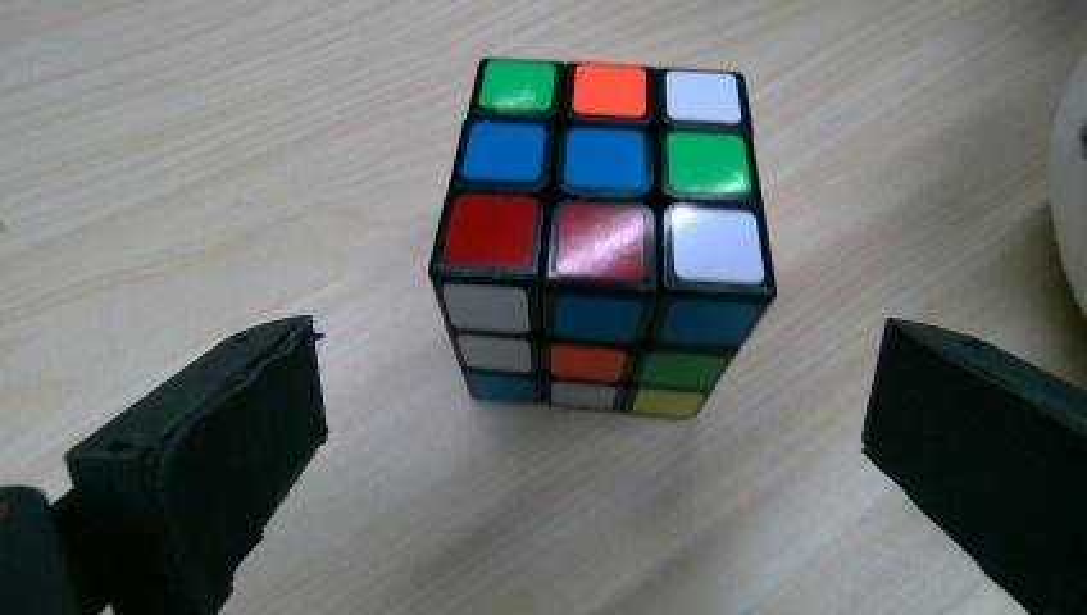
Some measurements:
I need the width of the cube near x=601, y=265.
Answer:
The width of the cube near x=601, y=265 is 5.5 centimeters.
